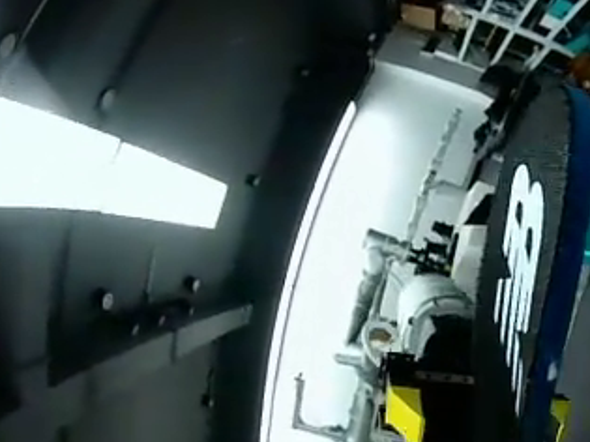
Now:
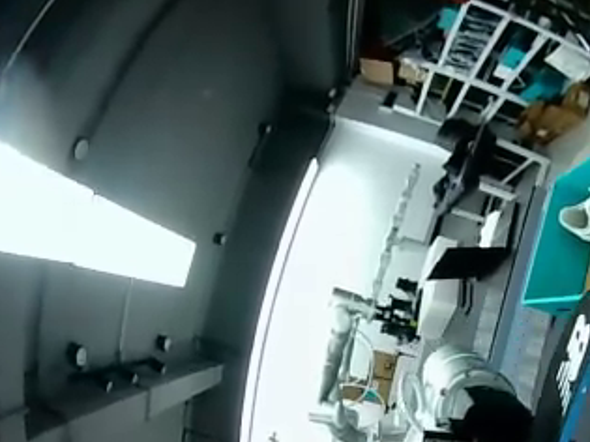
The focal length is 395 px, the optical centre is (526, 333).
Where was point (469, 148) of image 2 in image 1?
[512, 96]
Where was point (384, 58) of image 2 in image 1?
[427, 5]
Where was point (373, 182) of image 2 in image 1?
[412, 126]
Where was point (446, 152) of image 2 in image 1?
[488, 99]
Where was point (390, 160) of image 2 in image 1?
[430, 104]
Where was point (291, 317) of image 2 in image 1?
[323, 258]
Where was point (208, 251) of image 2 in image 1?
[240, 193]
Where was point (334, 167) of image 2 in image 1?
[372, 110]
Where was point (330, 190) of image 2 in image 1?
[367, 133]
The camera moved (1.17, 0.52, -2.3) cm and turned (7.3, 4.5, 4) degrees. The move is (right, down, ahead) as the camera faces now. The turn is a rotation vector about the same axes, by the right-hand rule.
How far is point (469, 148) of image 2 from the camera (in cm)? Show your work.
Same point in image 1: (512, 96)
Lens distortion: too large to triangulate
Depth ≈ 353.8 cm
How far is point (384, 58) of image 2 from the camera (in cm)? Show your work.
Same point in image 1: (427, 5)
Lens distortion: too large to triangulate
Depth ≈ 353.2 cm
